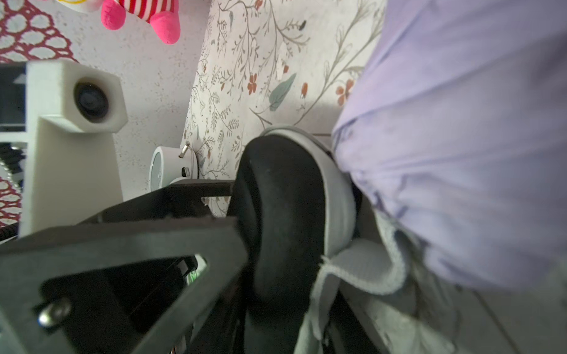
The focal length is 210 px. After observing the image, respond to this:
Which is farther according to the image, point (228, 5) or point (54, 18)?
point (54, 18)

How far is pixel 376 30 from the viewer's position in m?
0.096

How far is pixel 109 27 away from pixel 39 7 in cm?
13.2

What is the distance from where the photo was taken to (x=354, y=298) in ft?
0.309

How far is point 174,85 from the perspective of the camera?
17.49 inches

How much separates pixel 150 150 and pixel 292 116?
1.557 feet

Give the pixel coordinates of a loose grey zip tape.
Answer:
(356,269)

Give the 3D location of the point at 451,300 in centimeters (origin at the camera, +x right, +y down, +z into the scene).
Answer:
(5.4, 3.7, 6.8)

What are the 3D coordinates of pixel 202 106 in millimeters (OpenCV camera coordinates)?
(-124, -101, 313)

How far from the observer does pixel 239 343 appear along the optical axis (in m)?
0.085

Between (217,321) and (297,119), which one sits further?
(297,119)

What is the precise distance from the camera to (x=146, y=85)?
1.379ft

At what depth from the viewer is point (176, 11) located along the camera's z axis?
12.70 inches

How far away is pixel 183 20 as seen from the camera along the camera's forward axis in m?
0.380

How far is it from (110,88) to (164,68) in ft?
1.282

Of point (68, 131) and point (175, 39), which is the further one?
point (175, 39)

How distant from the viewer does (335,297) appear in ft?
0.259

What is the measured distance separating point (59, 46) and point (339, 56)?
48.1 centimetres
